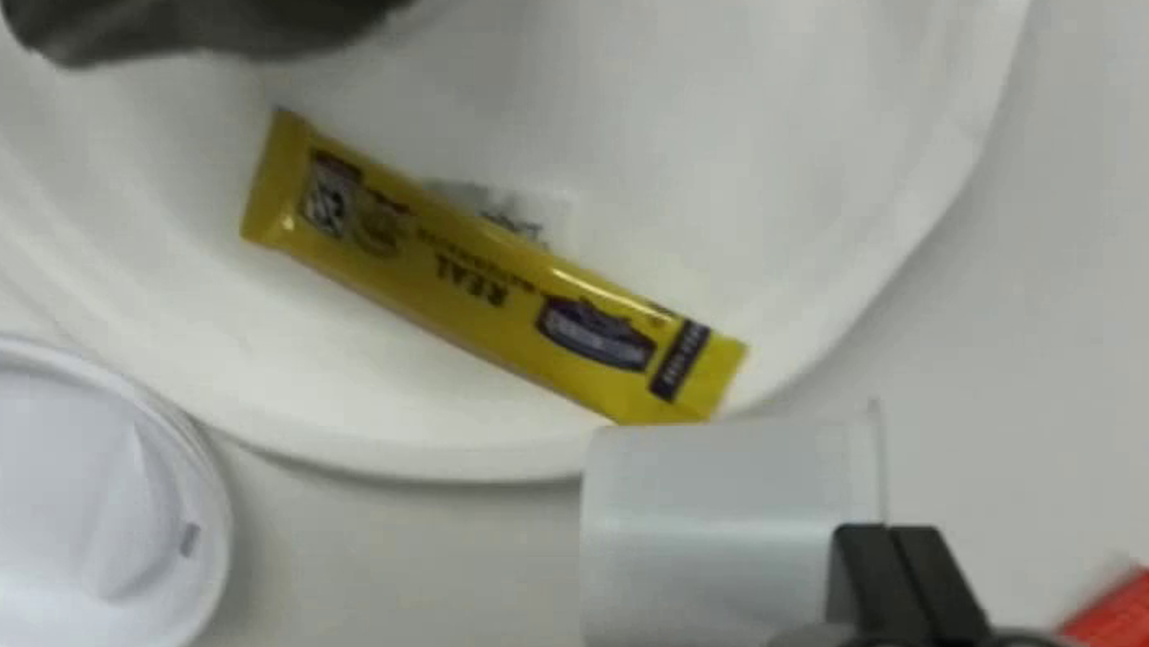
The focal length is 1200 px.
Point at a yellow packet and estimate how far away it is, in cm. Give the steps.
Location: (493, 277)
Endpoints: (256, 170), (717, 404)
Size in pixels = sqrt((717 - 256)**2 + (404 - 170)**2) = 517 px
Physical size ~ 10.8 cm
Distance = focal length * physical size / size in pixels = 1200 * 10.8 / 517 = 25.1 cm
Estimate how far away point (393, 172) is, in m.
0.25
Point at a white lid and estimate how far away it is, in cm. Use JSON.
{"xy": [12, 506], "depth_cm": 28.3}
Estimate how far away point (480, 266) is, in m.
0.25
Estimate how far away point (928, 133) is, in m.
0.23
